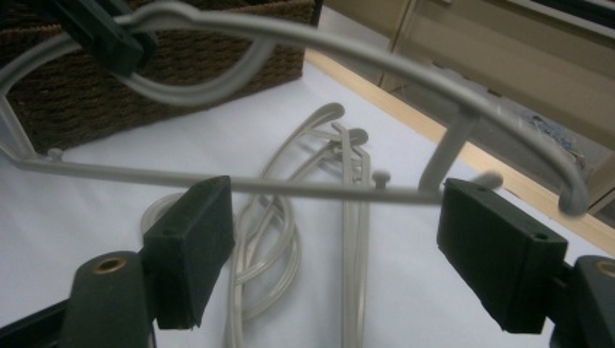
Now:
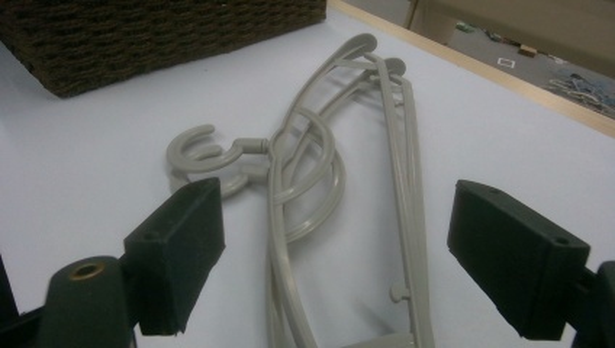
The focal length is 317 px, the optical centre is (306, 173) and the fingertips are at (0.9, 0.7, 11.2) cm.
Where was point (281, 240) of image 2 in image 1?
[237, 317]
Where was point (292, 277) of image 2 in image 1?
out of view
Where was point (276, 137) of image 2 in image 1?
[243, 211]
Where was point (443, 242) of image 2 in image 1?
[380, 312]
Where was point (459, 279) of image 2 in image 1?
[390, 340]
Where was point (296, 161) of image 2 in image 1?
[260, 235]
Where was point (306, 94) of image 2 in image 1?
[277, 160]
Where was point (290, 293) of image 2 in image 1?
out of view
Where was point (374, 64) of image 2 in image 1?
[339, 135]
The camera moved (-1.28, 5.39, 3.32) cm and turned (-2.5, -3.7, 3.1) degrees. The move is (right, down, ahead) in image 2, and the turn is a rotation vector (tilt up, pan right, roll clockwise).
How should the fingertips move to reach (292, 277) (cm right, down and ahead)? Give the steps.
Same point in image 1: out of view, so can't triangulate
Estimated depth ≈ 17.6 cm
Right of the camera = (x − centre x) × depth ÷ focal length = (292 − 306) × 17.6 ÷ 317 = -0.8 cm
Down from the camera = (y − centre y) × depth ÷ focal length = (277 − 173) × 17.6 ÷ 317 = 5.8 cm
From the fingertips = (right, down, depth) − fingertips = (-0.8, 5.8, 17.6) − (0.9, 0.7, 11.2) = (-1.7, 5.1, 6.4) cm
Would closing now pinch that exact spot? no
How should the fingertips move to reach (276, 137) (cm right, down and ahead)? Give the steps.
Same point in image 1: (243, 211)
Lens distortion: small
With the camera's turn undone = (243, 211) rotated by (2.5, 3.7, -3.1) degrees = (266, 199)
Disparity in y = 199 − 137 = 62 px
Pixels from centre = 199 − 173 = 26 px
Depth = (focal length × move down − pixels from centre × move ahead) ÷ disparity = (317 × 5.39 − 26 × 3.32) ÷ 62 = (1708.63 − 86.32) ÷ 62 = 1622.31 ÷ 62 = 26.2 cm
Right of the camera = (x − centre x) × depth ÷ focal length = (276 − 306) × 26.2 ÷ 317 = -2.5 cm
Down from the camera = (y − centre y) × depth ÷ focal length = (137 − 173) × 26.2 ÷ 317 = -3.0 cm
From the fingertips = (right, down, depth) − fingertips = (-2.5, -3.0, 26.2) − (0.9, 0.7, 11.2) = (-3.4, -3.7, 15.0) cm
Would closing now pinch that exact spot? no
